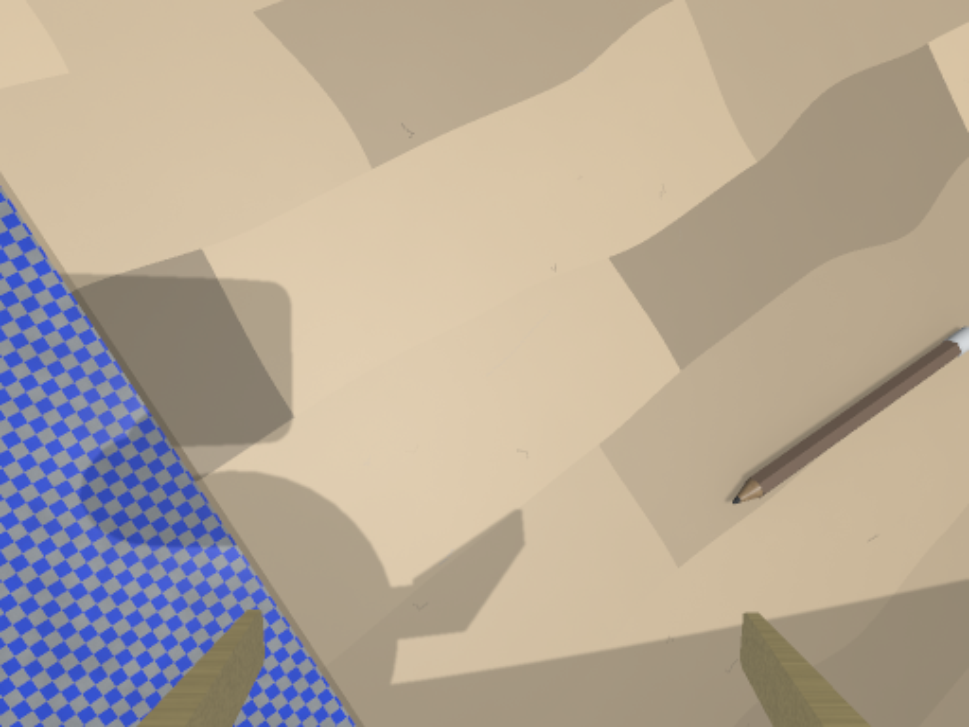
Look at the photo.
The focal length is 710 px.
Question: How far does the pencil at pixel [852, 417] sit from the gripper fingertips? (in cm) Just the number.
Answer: 19.7

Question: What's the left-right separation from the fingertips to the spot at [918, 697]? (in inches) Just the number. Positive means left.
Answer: -6.6

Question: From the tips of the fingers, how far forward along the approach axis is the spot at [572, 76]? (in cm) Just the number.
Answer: 14.5

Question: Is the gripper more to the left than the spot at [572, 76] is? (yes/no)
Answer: Yes.

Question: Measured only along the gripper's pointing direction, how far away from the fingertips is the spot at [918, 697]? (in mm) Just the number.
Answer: 134

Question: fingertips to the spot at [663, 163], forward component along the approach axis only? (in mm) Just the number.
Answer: 150

